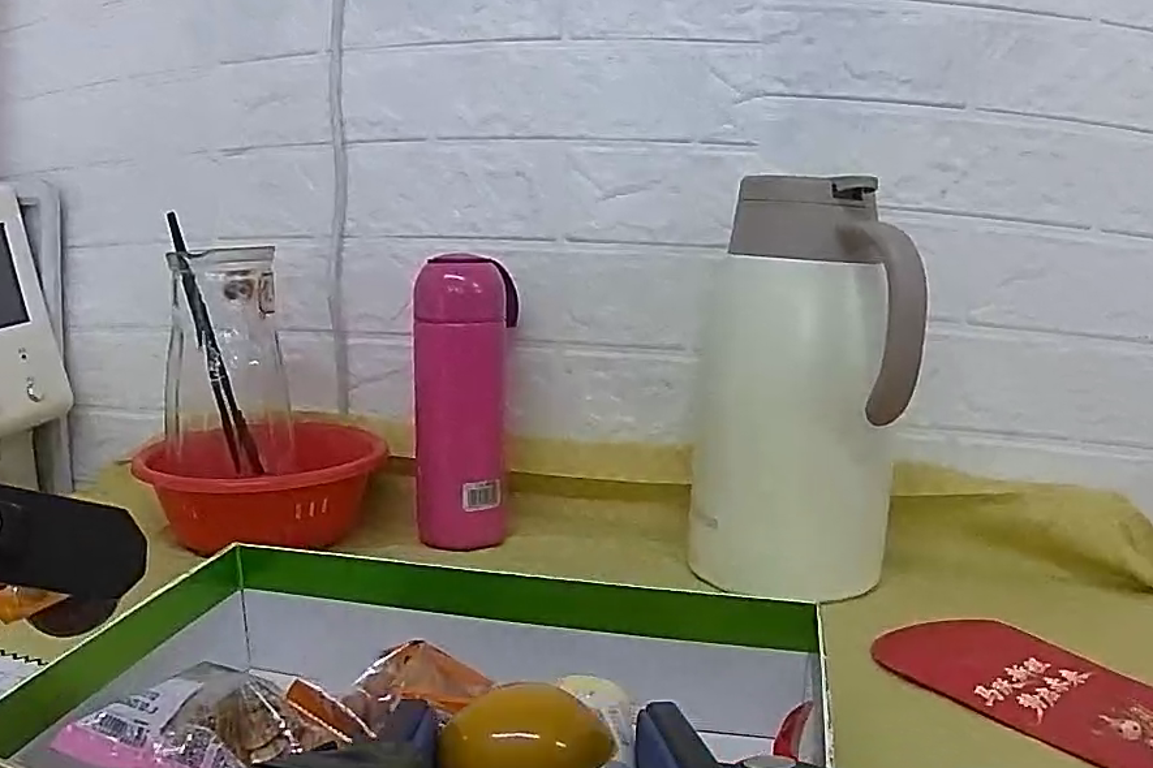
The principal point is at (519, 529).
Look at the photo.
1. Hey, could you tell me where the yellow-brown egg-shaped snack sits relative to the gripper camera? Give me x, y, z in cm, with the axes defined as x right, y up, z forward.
(0.0, -3.7, 12.7)
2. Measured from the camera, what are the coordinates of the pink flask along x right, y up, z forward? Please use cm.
(-5.0, 12.2, 65.2)
